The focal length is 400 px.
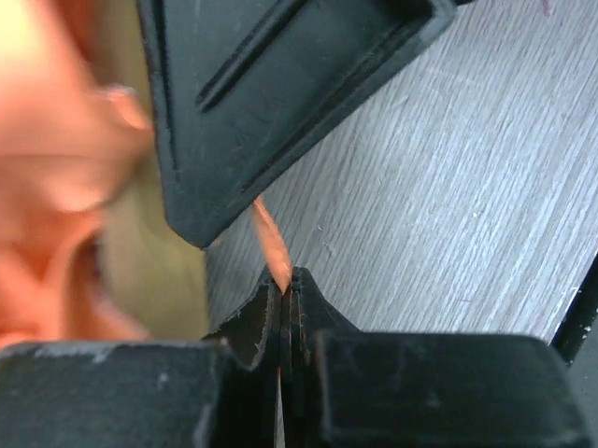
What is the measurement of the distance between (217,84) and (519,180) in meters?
0.161

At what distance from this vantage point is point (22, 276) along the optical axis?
0.099 metres

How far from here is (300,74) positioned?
86mm

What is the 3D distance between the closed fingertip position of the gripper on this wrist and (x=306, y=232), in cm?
5.9

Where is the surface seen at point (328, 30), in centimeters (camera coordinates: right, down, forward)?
(0.6, -3.9, 8.2)

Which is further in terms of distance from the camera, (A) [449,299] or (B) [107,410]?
(A) [449,299]

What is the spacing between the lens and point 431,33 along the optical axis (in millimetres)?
74

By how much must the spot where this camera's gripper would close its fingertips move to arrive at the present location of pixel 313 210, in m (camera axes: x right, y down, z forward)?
(0.011, -0.026, 0.056)

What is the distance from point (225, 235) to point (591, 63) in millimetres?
192

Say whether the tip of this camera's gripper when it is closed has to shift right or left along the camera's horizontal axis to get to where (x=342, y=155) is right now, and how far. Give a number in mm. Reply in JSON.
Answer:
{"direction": "right", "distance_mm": 26}

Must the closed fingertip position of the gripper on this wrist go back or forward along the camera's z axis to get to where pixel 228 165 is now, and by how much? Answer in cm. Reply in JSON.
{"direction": "back", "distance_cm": 5.5}

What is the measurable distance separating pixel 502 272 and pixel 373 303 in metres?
0.064

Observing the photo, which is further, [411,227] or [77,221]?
[411,227]

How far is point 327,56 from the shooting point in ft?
0.277

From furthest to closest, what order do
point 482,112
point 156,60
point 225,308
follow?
1. point 225,308
2. point 482,112
3. point 156,60

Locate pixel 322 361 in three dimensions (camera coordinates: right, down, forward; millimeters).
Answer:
(2, 12, 35)

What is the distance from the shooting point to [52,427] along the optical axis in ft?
0.098

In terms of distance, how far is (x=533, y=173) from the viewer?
0.190 metres

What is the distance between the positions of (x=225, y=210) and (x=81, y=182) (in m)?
0.037

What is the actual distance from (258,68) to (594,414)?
0.725 feet

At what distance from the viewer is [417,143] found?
0.644 ft

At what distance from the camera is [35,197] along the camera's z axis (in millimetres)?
98

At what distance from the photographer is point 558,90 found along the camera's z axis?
0.612 feet

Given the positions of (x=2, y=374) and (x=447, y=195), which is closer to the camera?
(x=2, y=374)

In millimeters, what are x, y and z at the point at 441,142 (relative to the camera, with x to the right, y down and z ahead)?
(69, -39, 195)

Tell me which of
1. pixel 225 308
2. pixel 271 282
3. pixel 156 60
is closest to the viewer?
pixel 156 60
